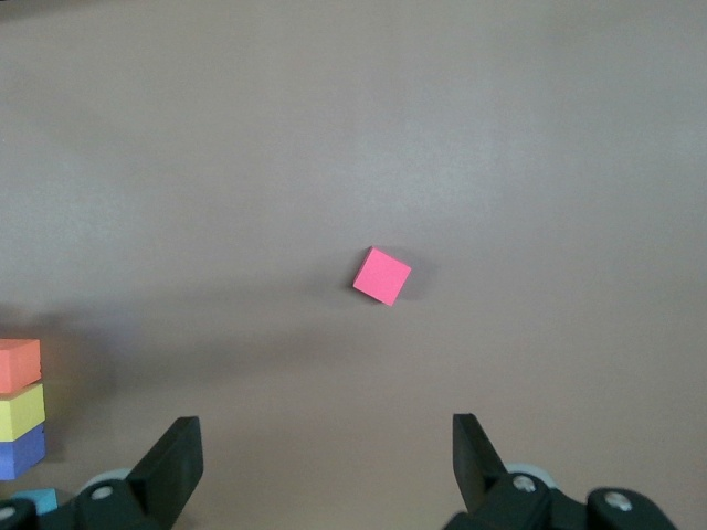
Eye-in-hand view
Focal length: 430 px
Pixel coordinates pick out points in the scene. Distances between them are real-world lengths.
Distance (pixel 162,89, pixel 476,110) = 454 millimetres
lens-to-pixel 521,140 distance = 621 millimetres
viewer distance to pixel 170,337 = 649 millimetres
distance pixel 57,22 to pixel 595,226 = 833 millimetres
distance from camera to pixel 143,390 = 657 millimetres
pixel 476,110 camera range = 617 millimetres
